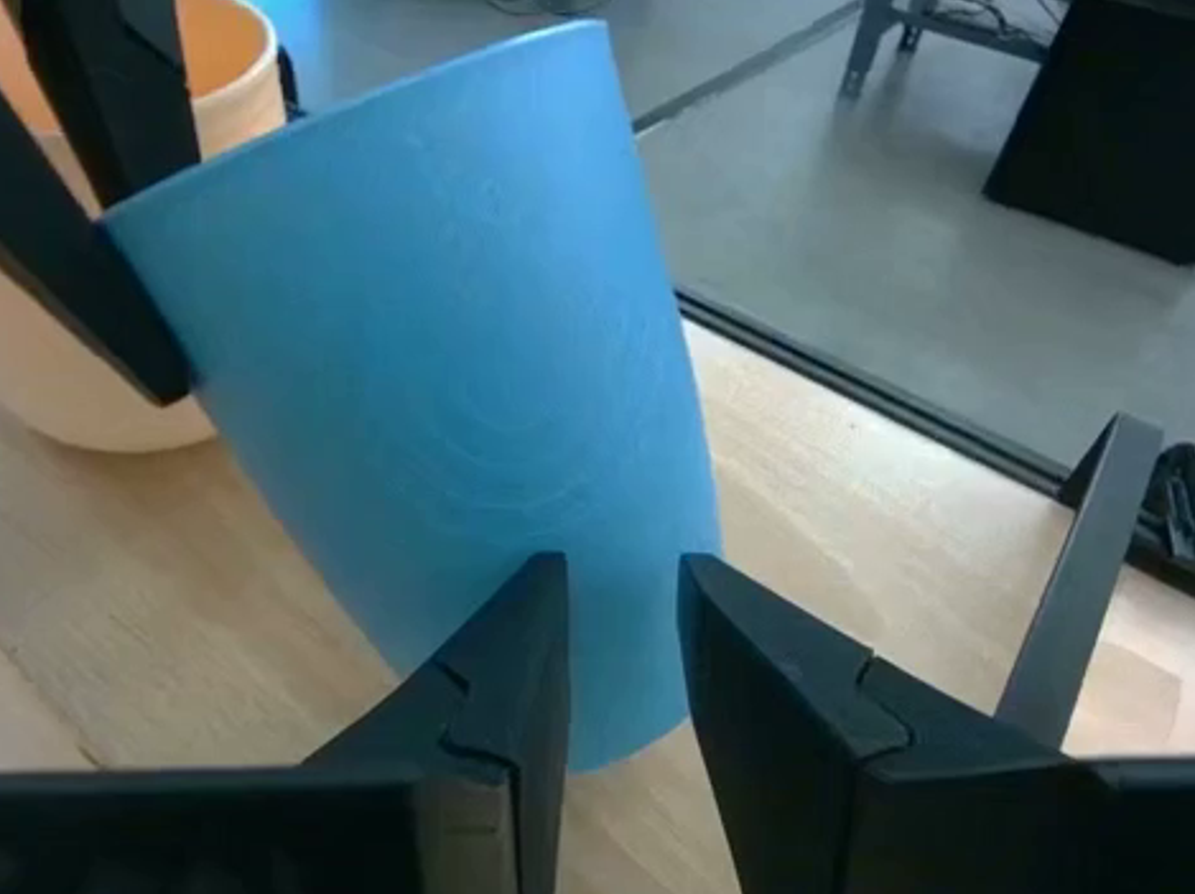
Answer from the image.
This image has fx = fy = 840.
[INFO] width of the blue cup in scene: 2.4 in.
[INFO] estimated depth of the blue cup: 3.6 in.
